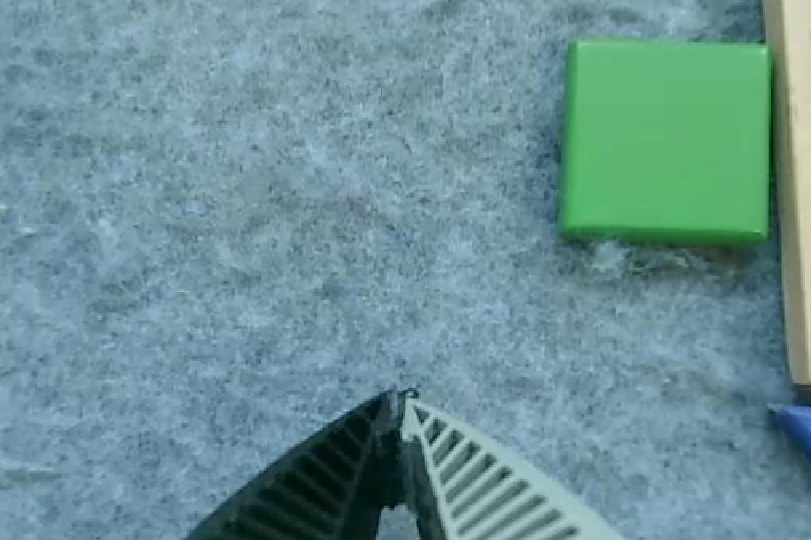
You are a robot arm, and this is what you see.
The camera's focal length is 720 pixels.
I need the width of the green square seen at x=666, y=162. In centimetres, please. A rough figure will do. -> 3 centimetres
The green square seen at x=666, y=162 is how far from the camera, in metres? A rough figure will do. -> 0.12 metres
